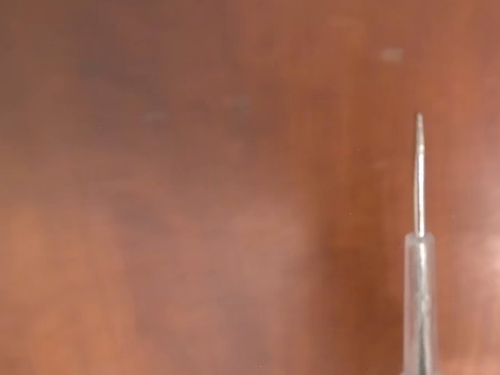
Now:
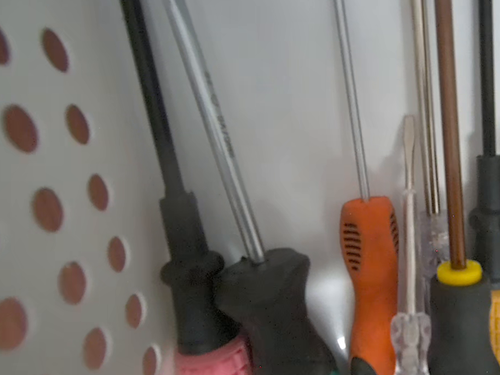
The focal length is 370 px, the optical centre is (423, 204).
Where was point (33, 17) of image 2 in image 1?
out of view
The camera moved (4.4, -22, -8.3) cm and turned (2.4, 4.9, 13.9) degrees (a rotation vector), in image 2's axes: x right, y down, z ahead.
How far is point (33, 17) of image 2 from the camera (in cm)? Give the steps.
In image 1: out of view, so can't triangulate
Depth ≈ 8.0 cm
